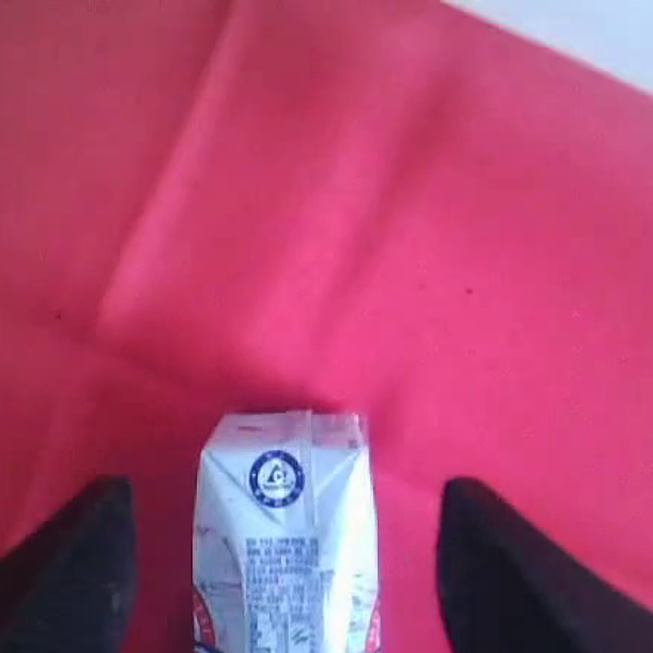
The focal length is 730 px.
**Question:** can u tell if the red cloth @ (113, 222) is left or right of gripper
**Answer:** Looks like left.

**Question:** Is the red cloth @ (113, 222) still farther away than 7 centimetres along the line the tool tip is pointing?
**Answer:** yes

